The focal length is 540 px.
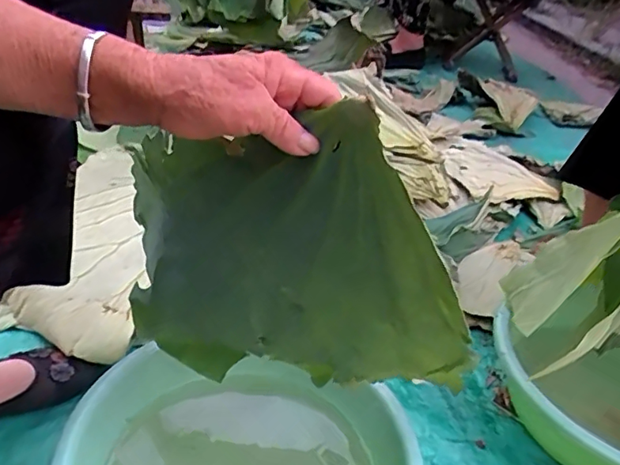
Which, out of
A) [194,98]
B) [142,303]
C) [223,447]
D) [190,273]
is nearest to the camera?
[194,98]

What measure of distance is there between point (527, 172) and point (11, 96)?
45.34 inches

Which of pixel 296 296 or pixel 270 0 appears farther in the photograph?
pixel 270 0

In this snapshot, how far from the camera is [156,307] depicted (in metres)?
0.54

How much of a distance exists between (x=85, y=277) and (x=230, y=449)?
12.38 inches

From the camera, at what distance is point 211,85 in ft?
1.10

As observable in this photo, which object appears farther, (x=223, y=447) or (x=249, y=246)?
(x=223, y=447)

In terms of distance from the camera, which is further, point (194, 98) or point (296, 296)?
point (296, 296)

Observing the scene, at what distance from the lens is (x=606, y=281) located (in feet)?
1.77

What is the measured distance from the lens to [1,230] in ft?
1.48

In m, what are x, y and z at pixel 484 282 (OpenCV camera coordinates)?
(0.337, 0.097, 1.042)

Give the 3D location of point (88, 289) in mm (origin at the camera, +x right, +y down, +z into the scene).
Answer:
(-308, 79, 751)

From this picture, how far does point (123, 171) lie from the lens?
114.2cm

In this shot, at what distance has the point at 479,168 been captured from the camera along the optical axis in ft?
4.13

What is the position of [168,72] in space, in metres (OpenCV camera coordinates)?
(-0.089, -0.100, 0.338)

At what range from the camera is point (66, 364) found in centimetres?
66.6

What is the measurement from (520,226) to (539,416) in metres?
0.57

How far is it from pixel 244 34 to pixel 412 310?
1137mm

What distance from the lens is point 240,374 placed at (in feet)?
2.16

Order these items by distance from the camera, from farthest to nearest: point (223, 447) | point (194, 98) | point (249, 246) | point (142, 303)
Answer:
point (223, 447) → point (142, 303) → point (249, 246) → point (194, 98)

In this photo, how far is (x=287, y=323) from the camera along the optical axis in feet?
1.57

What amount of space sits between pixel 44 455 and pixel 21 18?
488mm

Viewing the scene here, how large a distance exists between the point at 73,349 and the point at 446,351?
1.525ft
